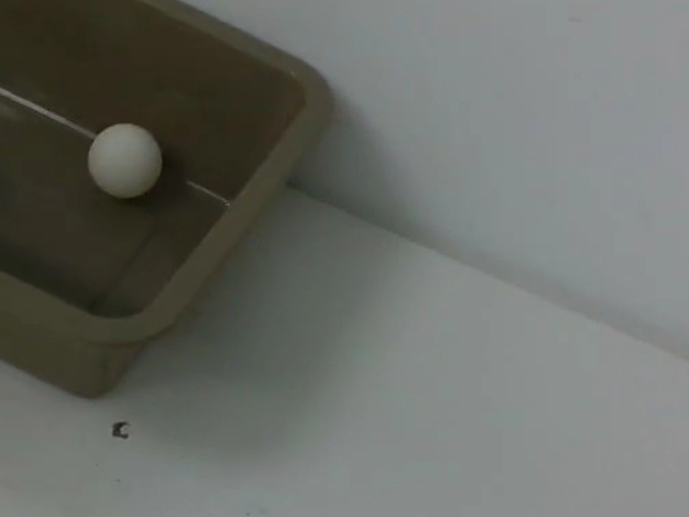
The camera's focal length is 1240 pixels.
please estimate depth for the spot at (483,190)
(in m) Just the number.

0.695

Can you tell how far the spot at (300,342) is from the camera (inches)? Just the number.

25.8

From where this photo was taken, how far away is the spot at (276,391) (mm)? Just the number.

629

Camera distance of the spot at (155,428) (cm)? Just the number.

59.6

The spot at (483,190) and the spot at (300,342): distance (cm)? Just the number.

13.6

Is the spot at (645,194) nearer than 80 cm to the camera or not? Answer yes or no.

yes

